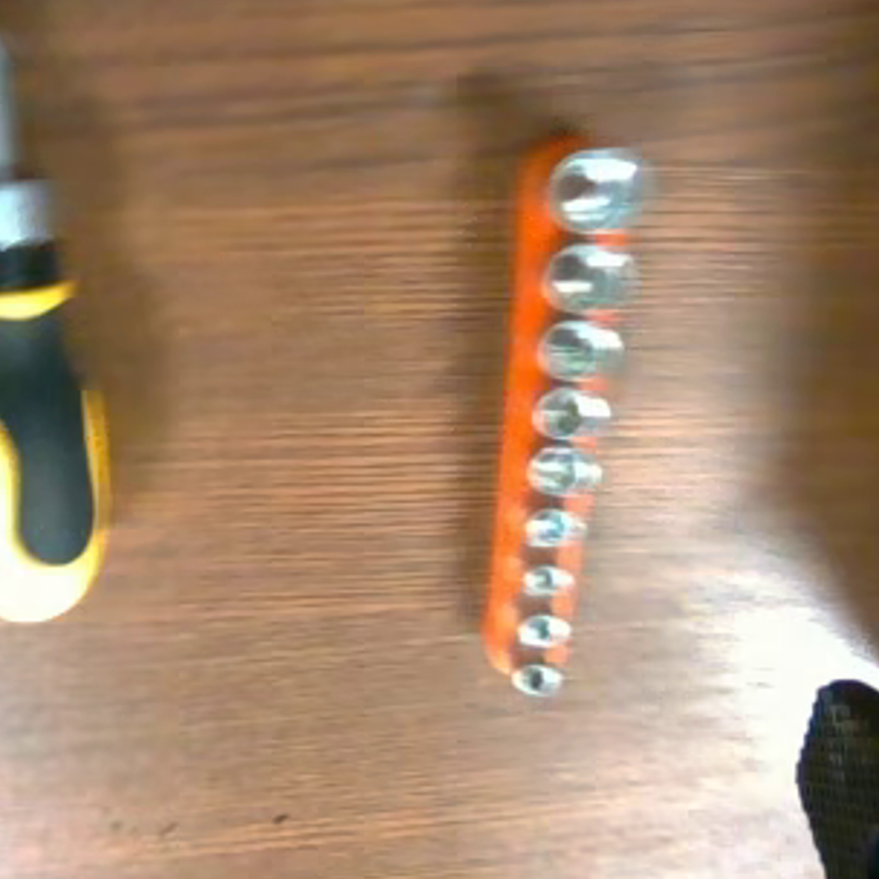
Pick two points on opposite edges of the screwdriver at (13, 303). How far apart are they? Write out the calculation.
Real span ≈ 10.8 cm
Opposite edges: (1, 43), (29, 620)
Span in pixels = √((29 − 1)² + (620 − 43)²) = 578 px
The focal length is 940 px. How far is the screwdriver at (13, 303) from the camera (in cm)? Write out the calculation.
Distance from the camera = focal length × real span ÷ span in pixels = 940 × 10.8 ÷ 578 = 17.6 cm
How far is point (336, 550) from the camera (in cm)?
21.7
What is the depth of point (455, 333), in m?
0.20
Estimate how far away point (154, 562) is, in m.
0.21
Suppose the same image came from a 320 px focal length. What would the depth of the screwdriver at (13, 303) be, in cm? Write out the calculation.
Distance from the camera = focal length × real span ÷ span in pixels = 320 × 10.8 ÷ 578 = 6.0 cm
